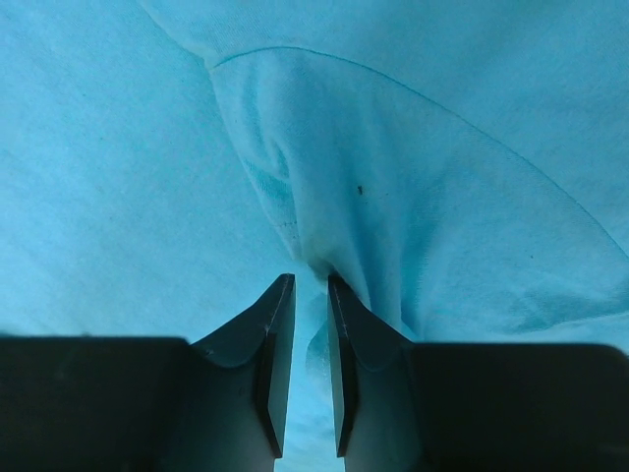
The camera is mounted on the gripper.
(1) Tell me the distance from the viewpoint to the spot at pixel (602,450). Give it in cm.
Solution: roughly 3.0 cm
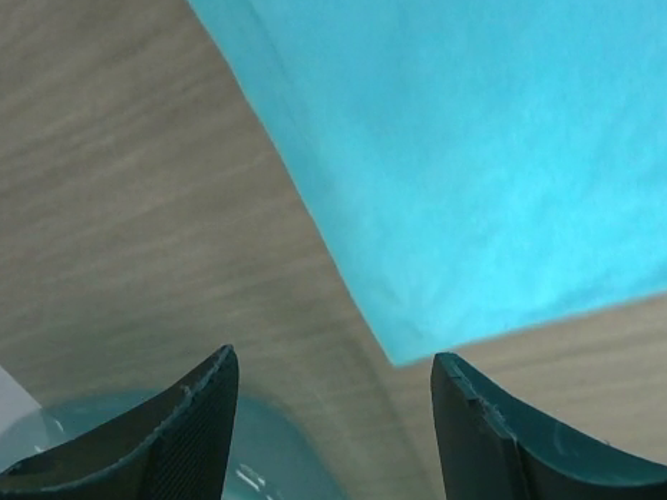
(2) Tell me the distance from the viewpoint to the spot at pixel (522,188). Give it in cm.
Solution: roughly 20.2 cm
